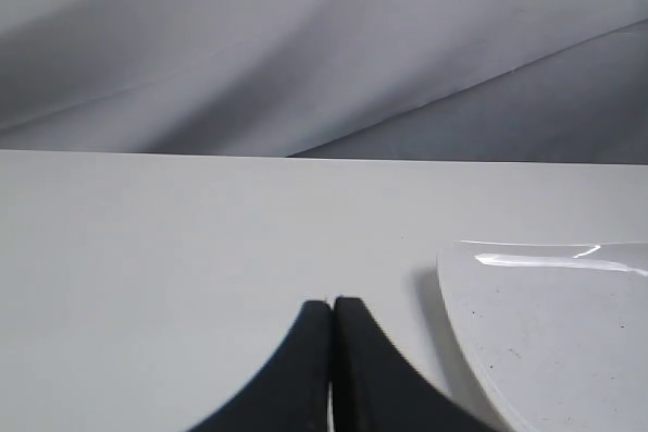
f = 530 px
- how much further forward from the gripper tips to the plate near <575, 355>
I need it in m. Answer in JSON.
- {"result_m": 0.22}
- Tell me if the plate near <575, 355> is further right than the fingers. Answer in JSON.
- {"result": true}
